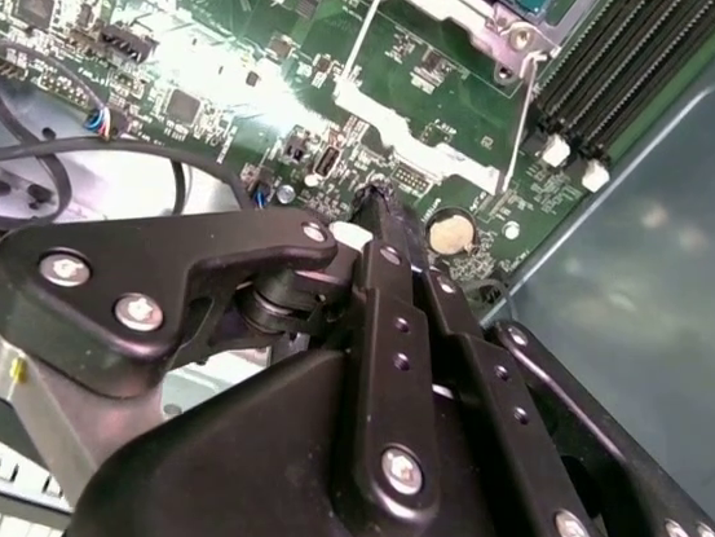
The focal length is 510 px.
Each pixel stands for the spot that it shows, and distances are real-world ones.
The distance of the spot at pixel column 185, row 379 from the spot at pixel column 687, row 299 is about 0.163 m.
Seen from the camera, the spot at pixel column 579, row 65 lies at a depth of 0.189 m.
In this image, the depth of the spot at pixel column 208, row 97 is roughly 0.198 m.
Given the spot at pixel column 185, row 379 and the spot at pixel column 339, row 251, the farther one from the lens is the spot at pixel column 185, row 379.
